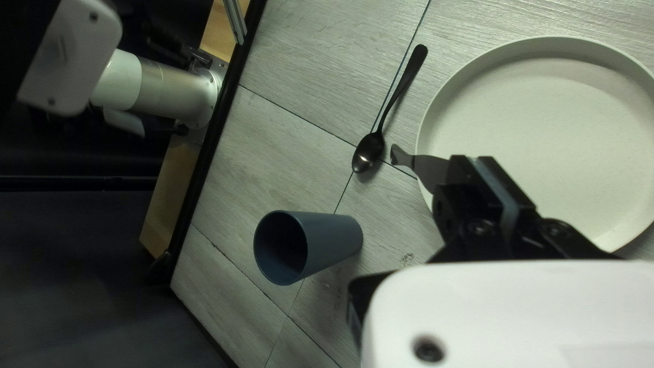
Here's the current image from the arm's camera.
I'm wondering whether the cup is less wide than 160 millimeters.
yes

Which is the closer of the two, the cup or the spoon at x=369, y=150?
cup

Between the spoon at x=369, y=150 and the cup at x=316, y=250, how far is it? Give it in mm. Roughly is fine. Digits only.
175

